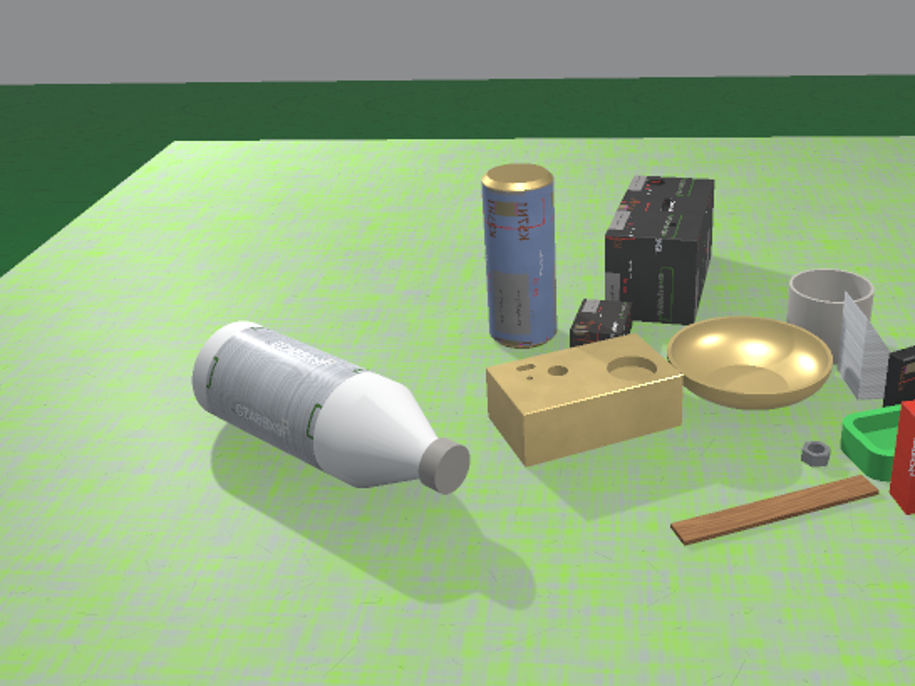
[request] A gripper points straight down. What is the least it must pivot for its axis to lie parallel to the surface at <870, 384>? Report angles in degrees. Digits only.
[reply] 0
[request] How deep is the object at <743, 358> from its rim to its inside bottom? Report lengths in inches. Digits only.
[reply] 1.0
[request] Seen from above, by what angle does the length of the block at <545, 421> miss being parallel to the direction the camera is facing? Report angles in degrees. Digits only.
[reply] 73
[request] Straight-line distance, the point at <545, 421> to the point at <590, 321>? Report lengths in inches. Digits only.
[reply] 6.2
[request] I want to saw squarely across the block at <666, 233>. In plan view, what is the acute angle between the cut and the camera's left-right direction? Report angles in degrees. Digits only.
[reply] 20
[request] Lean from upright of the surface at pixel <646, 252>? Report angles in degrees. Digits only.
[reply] 0
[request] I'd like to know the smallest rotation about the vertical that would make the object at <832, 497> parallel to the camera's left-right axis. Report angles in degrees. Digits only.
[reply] 16
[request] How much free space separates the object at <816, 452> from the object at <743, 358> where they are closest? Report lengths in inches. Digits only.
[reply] 1.3
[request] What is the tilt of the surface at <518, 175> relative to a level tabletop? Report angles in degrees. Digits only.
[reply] 1
